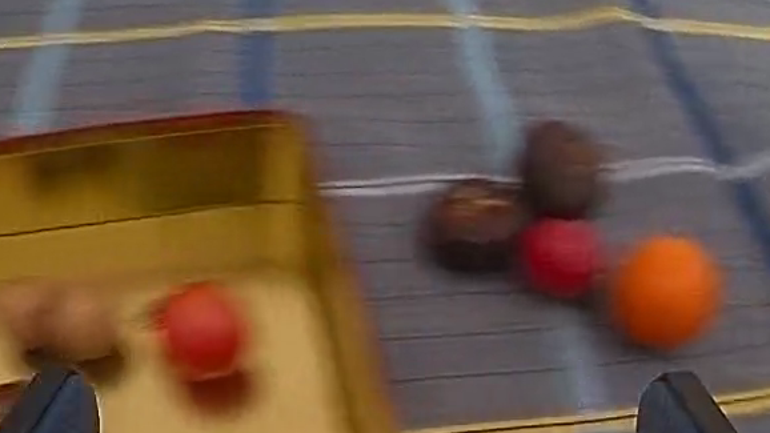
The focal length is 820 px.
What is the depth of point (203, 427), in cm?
24.6
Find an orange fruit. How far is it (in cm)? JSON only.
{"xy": [668, 285], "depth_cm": 25.5}
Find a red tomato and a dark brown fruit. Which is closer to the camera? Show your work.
Red tomato: at (201, 321), depth ~ 24.0 cm
Dark brown fruit: at (476, 219), depth ~ 28.8 cm
Comparison: 24.0 < 28.8
Closer to the camera: red tomato
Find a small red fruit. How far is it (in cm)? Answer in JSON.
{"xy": [564, 255], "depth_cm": 27.3}
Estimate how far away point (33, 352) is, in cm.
25.9
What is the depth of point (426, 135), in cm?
34.6
